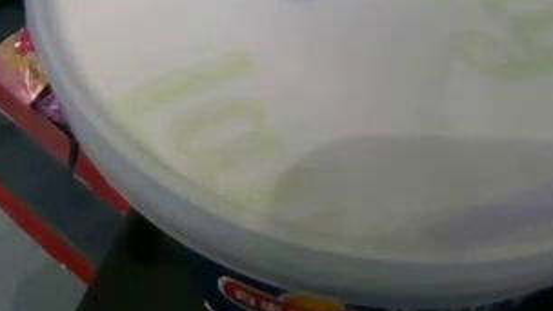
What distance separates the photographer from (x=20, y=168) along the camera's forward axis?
1200 mm

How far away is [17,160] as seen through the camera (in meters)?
1.207

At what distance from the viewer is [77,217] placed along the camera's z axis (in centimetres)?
114.9

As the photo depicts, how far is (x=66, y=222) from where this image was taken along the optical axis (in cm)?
114.5

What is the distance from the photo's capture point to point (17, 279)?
1187 mm

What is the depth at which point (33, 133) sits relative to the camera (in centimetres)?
81.1

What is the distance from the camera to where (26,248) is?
1215mm

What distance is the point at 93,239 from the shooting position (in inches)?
44.41

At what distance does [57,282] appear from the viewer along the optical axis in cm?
118.5
